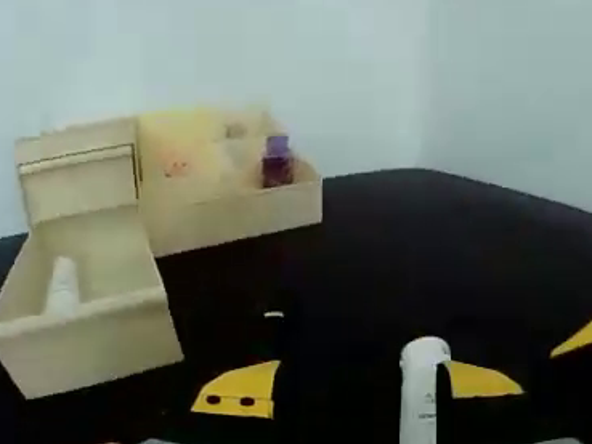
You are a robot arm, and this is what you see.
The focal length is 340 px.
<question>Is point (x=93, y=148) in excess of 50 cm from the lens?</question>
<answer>Nope.</answer>
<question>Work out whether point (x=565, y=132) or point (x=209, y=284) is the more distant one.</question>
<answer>Point (x=565, y=132).</answer>
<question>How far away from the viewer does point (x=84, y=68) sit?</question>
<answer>About 40 cm.</answer>
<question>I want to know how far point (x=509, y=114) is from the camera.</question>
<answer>About 52 cm.</answer>
